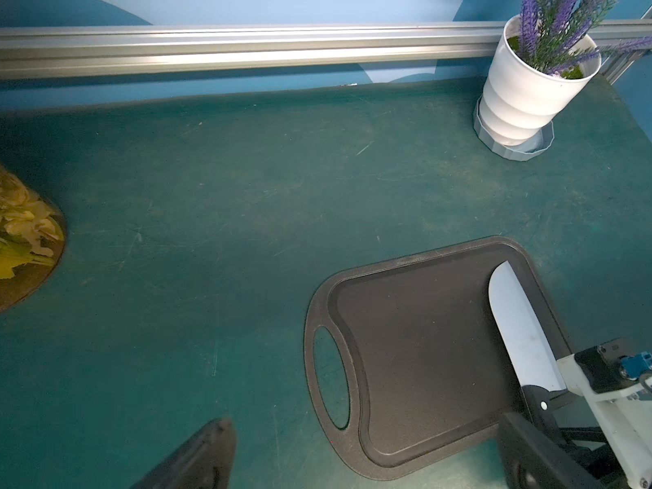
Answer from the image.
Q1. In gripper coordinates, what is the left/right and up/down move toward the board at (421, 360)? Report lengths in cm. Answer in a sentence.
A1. It's 5.9 cm right and 13.9 cm down.

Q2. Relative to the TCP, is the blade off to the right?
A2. yep

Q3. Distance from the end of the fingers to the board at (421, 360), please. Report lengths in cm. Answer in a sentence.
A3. The fingertips are 21.8 cm from the board.

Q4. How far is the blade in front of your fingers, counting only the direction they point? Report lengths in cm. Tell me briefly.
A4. About 18.7 cm along the axis.

